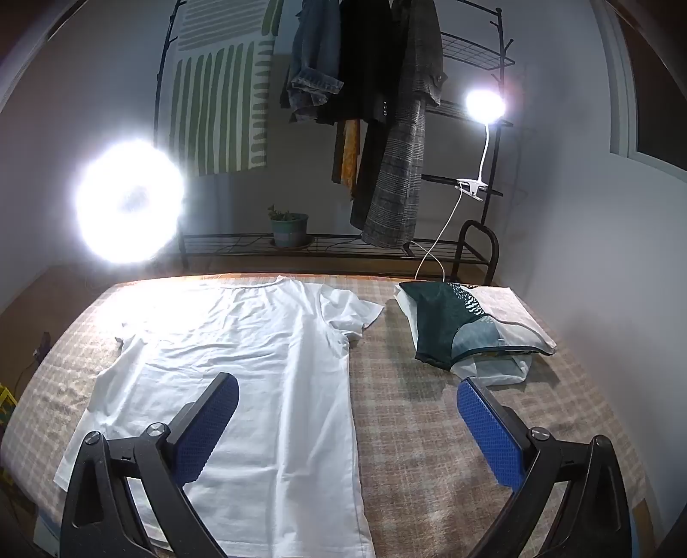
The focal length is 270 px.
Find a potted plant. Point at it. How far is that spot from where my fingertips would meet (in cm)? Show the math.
Where the fingertips would meet: pixel (347, 367), depth ~ 12.9 cm
Potted plant: pixel (290, 225), depth ~ 97.8 cm
Ahead = object depth - fingertip depth = 97.8 - 12.9 = 84.9 cm
Right of the fingertips ~ -21.2 cm
Down from the fingertips ~ -30.1 cm
Straight-line distance = sqrt(ahead**2 + right**2 + down**2) = sqrt(84.9**2 + (-21.2)**2 + (-30.1)**2) = 92.5 cm
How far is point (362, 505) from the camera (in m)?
0.200
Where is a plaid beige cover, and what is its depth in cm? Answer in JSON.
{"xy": [433, 496], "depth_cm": 20.3}
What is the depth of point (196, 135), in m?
0.785
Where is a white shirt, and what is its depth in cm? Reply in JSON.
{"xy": [278, 487], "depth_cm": 21.3}
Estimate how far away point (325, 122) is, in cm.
74.0
